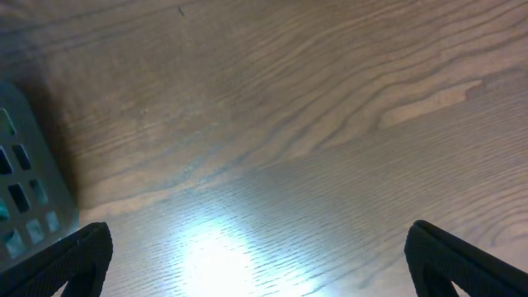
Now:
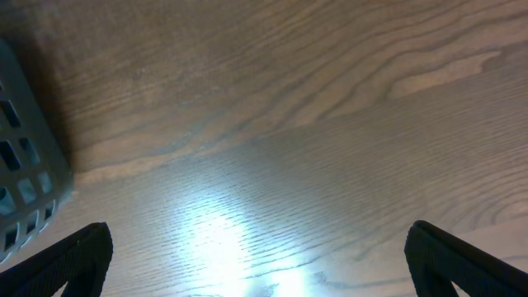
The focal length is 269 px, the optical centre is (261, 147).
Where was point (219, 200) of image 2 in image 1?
[221, 231]
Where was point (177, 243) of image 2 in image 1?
[180, 277]
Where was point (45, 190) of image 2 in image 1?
[52, 229]
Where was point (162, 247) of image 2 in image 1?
[166, 282]
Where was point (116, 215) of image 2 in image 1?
[120, 251]
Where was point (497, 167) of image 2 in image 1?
[491, 190]
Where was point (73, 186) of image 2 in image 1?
[79, 222]
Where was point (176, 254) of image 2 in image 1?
[179, 288]
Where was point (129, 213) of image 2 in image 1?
[133, 247]
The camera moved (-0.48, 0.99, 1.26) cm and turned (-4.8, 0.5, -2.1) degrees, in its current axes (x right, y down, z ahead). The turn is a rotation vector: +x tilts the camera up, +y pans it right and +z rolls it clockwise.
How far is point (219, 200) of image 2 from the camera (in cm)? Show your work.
Same point in image 1: (221, 231)
Lens distortion: small
With the camera's turn undone = (221, 231) rotated by (4.8, -0.5, 2.1) degrees = (217, 205)
Disparity in y = 205 − 200 = 5 px, too small to triangulate
Depth ≈ 30.9 cm
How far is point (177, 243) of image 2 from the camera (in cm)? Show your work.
Same point in image 1: (180, 277)
Lens distortion: small
With the camera's turn undone = (180, 277) rotated by (4.8, -0.5, 2.1) degrees = (176, 248)
Disparity in y = 248 − 243 = 5 px, too small to triangulate
Depth ≈ 31.9 cm
